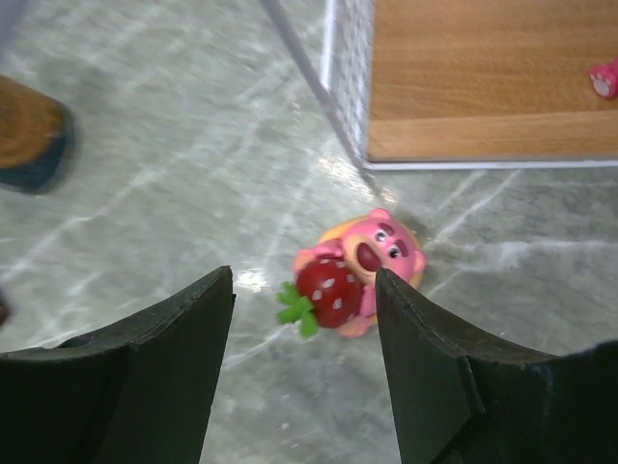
Prompt: Tell me the distance from the camera to the strawberry at pixel (330, 292). [cm]
Response: about 15.5 centimetres

Prompt: What's the depth of point (246, 176) in this frame (cm)?
Response: about 23.0 centimetres

Prompt: How far from the camera would you say point (351, 276) is (cm)?
Response: about 16.1 centimetres

Prompt: Can you tell how much farther the camera is from point (149, 112) than from point (344, 158) (cm)?
Response: about 4.2 centimetres

Prompt: Would you say point (102, 238) sits under 10 centimetres away from the camera? (yes/no)
Response: no

